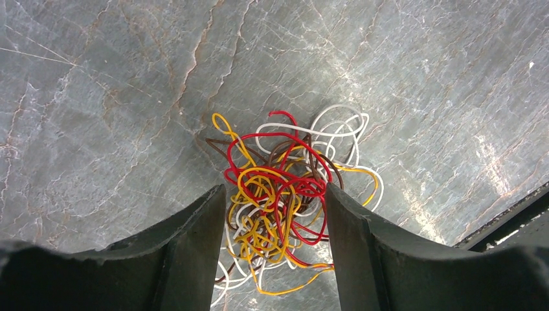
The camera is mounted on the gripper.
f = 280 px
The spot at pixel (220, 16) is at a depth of 17.0 cm.
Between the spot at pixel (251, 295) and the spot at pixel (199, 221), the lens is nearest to the spot at pixel (199, 221).
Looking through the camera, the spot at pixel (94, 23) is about 15.9 cm away.
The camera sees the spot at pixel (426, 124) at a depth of 22.3 cm.
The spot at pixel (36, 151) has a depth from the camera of 17.7 cm.
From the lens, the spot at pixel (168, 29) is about 16.7 cm away.
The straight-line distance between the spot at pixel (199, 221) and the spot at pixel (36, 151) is 15.3 cm.
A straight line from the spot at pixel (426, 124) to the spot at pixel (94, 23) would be 24.0 cm long.
